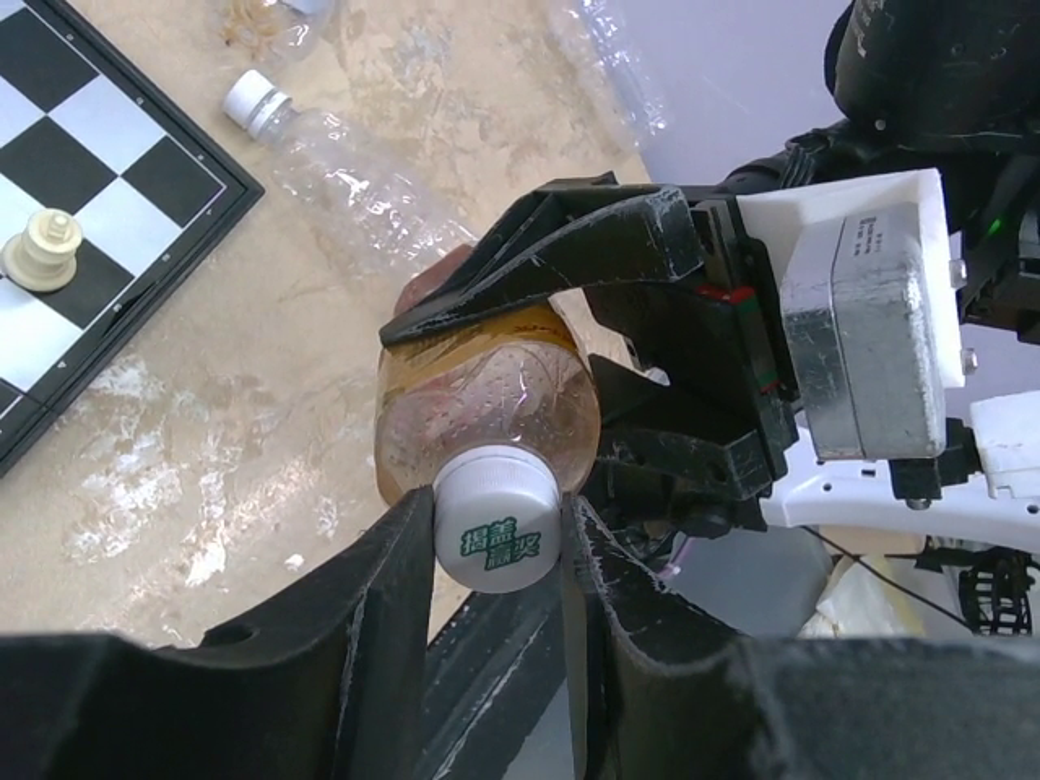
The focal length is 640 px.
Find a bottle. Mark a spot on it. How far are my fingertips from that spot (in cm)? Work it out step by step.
Where the fingertips would meet: pixel (495, 499), depth ≈ 14.8 cm
Bottle: pixel (489, 407), depth ≈ 17.0 cm
Forward = object depth - fingertip depth = 17.0 - 14.8 = 2.2 cm
Right of the fingertips ≈ -0.3 cm
Down from the fingertips ≈ -2.1 cm
Distance = √(forward² + right² + down²) = √(2.2² + (-0.3)² + (-2.1)²) = 3.1 cm
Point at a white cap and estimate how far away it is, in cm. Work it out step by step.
Position in the image: (496, 515)
Opposite edges: (497, 446), (497, 592)
Span in pixels = 592 - 446 = 146 px
Real span ≈ 3.3 cm
Distance from the camera = focal length · real span / span in pixels = 640 · 3.3 / 146 = 14.5 cm
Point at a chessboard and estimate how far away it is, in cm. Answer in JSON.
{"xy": [99, 147], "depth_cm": 29.9}
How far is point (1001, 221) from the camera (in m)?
0.198
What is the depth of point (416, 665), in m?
0.107
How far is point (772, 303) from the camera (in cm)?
16.8
